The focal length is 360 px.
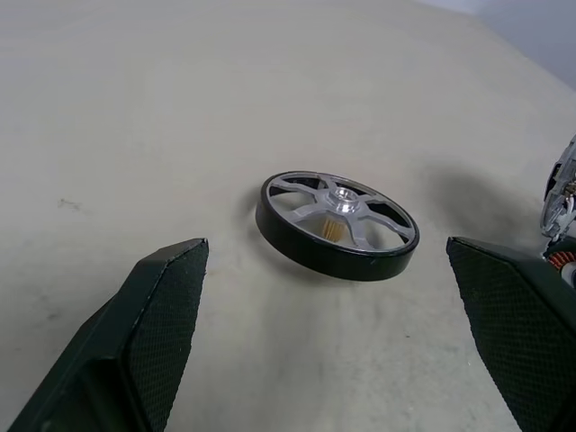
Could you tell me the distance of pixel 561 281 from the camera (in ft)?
0.222

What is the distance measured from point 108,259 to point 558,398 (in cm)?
14.3

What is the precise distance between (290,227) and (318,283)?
0.043 m

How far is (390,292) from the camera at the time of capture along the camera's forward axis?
0.176m

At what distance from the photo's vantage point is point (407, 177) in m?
0.250

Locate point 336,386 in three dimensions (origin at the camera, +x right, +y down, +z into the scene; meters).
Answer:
(0.019, 0.064, 0.136)

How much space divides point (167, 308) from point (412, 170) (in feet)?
0.735

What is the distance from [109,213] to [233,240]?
0.183 feet

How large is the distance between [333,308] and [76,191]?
0.416ft

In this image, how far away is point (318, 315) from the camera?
0.155 m

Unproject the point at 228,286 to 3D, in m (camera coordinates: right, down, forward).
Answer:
(-0.025, 0.029, 0.150)

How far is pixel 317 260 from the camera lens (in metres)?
0.134

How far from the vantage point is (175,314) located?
0.251 ft

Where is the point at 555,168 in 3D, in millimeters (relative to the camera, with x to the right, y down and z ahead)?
(146, -27, 193)

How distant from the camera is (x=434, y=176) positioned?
0.856ft

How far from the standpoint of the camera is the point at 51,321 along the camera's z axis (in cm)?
12.0

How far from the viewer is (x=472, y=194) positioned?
10.24 inches

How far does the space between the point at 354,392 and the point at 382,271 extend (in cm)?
4.8

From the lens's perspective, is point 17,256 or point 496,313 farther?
point 17,256

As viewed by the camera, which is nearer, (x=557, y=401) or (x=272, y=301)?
(x=557, y=401)
